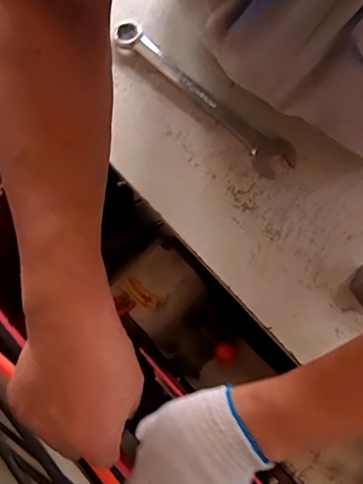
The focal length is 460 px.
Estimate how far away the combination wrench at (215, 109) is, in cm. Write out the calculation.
Edges: (115, 28), (292, 168)
True size parallel to the image plane ≈ 25.1 cm
Size in the image = √((292 - 115)² + (168 - 28)²) = 226 px
Distance = focal length · true size / size in the image = 460 · 25.1 / 226 = 51.1 cm
